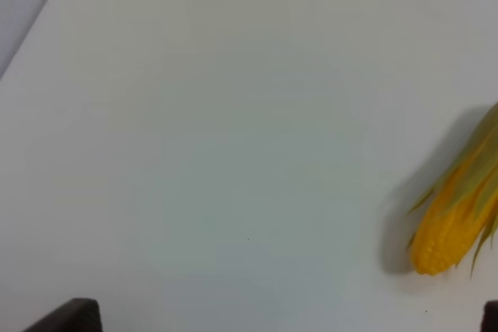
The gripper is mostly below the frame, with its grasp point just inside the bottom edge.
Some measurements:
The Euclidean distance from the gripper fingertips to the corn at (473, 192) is 0.27 metres.
